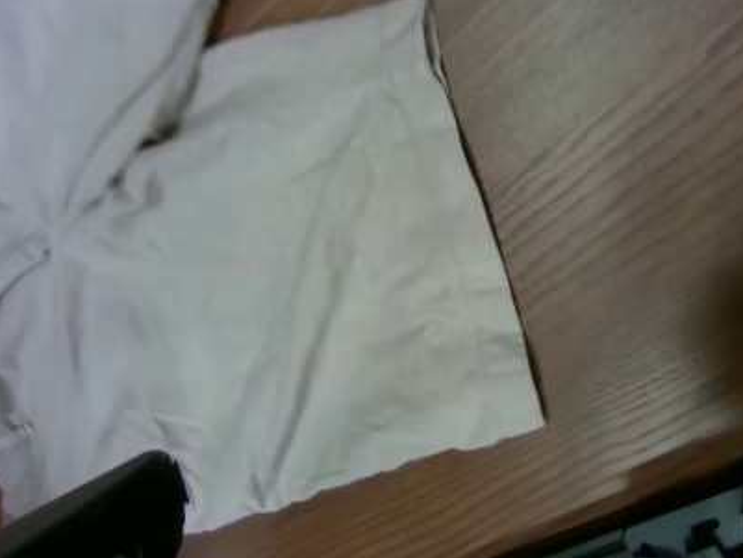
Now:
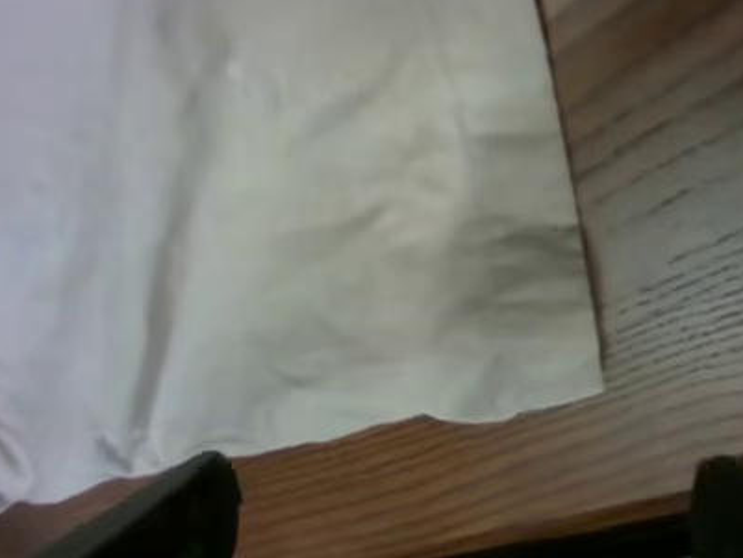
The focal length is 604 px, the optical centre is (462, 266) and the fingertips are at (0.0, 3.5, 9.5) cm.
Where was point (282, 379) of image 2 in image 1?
[368, 427]
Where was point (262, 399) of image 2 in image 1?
[355, 441]
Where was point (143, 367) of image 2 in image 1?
[286, 428]
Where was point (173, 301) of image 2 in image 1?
[309, 384]
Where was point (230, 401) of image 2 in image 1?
[336, 445]
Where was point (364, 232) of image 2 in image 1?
[416, 339]
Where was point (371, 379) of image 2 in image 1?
[419, 421]
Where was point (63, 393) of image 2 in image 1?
[235, 448]
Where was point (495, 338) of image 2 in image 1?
[484, 393]
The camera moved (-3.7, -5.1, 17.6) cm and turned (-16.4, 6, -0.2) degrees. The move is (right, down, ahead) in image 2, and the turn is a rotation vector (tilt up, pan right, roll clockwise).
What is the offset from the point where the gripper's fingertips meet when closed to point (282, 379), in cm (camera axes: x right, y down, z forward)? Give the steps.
In image 1: (368, 427)
Lens distortion: small
With the camera's turn undone = (368, 427) rotated by (16.4, -6, 0.2) degrees = (306, 251)
Shift in y = 251 - 379 = -128 px
Pixels from centre = 251 - 266 = -15 px
Depth = (focal length * move down - pixels from centre * move ahead) / shift = (604 * (-5.1) - (-15) * 17.6) / (-128) = (-3080.4 - (-264)) / (-128) = -2816.4 / (-128) = 22.0 cm
Right of the camera = (x - centre x) * depth / focal length = (282 - 462) * 22.0 / 604 = -6.6 cm
Down from the camera = (y - centre y) * depth / focal length = (379 - 266) * 22.0 / 604 = 4.1 cm
From the fingertips = (right, down, depth) - fingertips = (-6.6, 4.1, 22.0) - (0.0, 3.5, 9.5) = (-6.6, 0.6, 12.5) cm
Between the fingers? no
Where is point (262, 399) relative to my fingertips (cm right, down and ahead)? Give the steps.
In image 1: (355, 441)
Lens distortion: small
With the camera's turn undone = (355, 441) rotated by (16.4, -6, 0.2) degrees = (293, 265)
Shift in y = 265 - 399 = -134 px
Pixels from centre = 265 - 266 = -1 px
Depth = (focal length * move down - pixels from centre * move ahead) / shift = (604 * (-5.1) - (-1) * 17.6) / (-134) = (-3080.4 - (-17.6)) / (-134) = -3062.8 / (-134) = 22.9 cm
Right of the camera = (x - centre x) * depth / focal length = (262 - 462) * 22.9 / 604 = -7.6 cm
Down from the camera = (y - centre y) * depth / focal length = (399 - 266) * 22.9 / 604 = 5.0 cm
From the fingertips = (right, down, depth) - fingertips = (-7.6, 5.0, 22.9) - (0.0, 3.5, 9.5) = (-7.6, 1.5, 13.4) cm
Between the fingers? no
